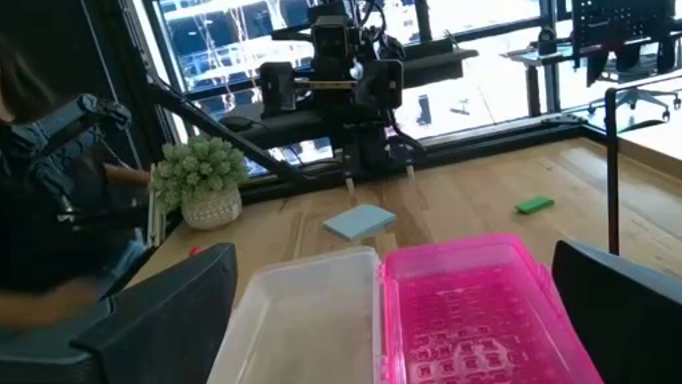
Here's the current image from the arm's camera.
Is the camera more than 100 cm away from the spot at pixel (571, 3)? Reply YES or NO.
YES
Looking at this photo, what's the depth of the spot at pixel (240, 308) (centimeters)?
40 cm
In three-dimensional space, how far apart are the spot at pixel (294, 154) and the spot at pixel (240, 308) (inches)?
17 in
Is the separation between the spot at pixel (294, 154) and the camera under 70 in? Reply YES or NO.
YES
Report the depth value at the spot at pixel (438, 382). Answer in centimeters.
31 cm
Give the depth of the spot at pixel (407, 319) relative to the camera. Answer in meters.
0.39 m
